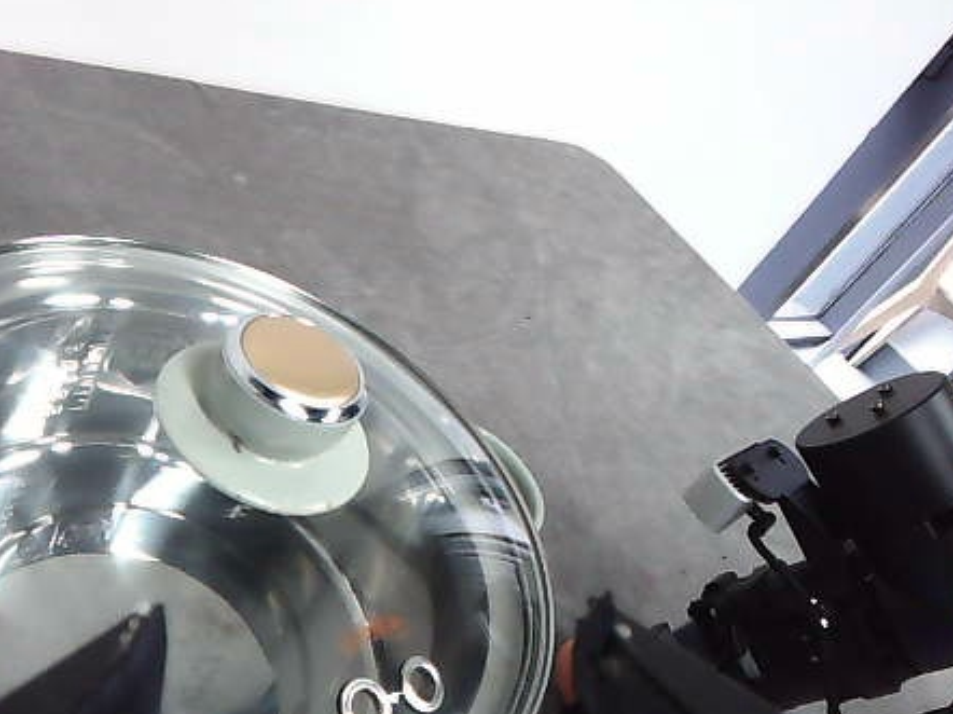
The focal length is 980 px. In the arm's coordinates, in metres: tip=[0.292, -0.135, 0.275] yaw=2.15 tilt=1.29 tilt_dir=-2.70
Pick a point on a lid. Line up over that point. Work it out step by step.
Lid: at (72, 434)
Going straight down, the gripper lands: below the image
Error right in the image ≈ -0.051 m
Error up in the image ≈ 0.208 m
Image right, in the arm's axes = (cos(yaw), sin(yaw)) = (cos(2.15), sin(2.15)) = (-0.547, 0.837)
Image up, in the arm's axes = (-sin(yaw), cos(yaw)) = (-0.837, -0.547)
Move = error right × image right + error up × image up = -0.051 × (-0.547, 0.837) + 0.208 × (-0.837, -0.547) = (-0.146, -0.156) m
Goal = tip + move = (0.292, -0.135) + (-0.146, -0.156) = (0.146, -0.291) m
Distance to move = √((-0.146)² + (-0.156)²) = 0.214 m
Lined up before moving (within 0.02 m)? 0.214 ≥ 0.02, so no
